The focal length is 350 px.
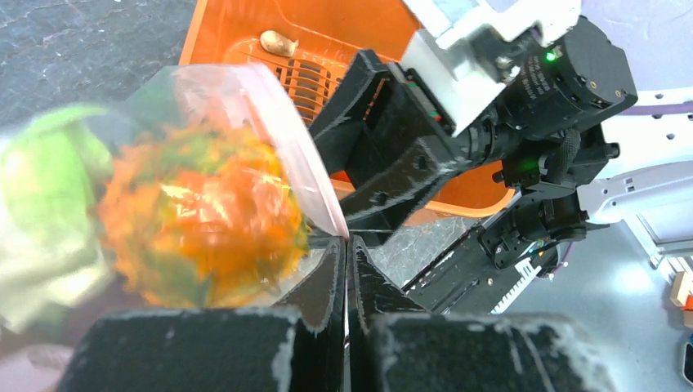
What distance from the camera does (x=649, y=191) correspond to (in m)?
0.41

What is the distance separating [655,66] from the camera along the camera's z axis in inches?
24.15

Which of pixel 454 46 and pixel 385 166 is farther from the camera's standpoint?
pixel 385 166

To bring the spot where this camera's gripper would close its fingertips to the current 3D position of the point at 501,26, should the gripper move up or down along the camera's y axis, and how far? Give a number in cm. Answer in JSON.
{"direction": "up", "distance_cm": 8.8}

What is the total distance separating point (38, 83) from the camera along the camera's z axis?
41.3 cm

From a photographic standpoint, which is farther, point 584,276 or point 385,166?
point 584,276

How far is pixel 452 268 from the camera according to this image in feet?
1.80

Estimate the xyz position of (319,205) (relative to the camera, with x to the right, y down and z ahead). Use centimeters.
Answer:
(-1.4, 0.3, 14.8)

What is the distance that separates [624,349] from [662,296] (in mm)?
173

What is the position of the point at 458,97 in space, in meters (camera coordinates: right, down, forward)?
(0.056, -0.053, 0.186)

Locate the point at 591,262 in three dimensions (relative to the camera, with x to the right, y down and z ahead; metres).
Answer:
(0.453, 0.124, 0.663)

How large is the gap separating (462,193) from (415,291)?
16.1 cm

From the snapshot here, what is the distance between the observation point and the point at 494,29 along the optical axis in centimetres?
14.4

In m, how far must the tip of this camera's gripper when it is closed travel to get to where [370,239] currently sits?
0.10

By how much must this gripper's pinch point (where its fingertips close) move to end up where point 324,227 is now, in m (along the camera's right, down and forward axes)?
(-0.010, -0.006, 0.001)

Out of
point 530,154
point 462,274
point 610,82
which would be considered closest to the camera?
point 610,82

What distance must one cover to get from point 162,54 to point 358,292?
0.52 m

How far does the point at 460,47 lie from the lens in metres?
0.16

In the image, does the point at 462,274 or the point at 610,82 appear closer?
the point at 610,82

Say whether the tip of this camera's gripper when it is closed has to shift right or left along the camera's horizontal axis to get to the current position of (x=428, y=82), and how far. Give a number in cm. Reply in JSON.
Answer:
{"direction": "right", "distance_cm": 4.5}

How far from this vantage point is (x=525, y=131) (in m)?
0.23

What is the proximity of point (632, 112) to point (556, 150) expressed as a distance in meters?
0.07

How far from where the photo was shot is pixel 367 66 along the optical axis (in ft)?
0.66

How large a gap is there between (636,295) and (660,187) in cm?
40.6

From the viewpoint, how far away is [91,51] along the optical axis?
0.44 metres

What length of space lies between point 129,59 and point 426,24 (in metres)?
0.46

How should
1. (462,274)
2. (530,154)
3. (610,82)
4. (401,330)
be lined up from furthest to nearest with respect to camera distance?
(462,274) > (530,154) > (610,82) > (401,330)
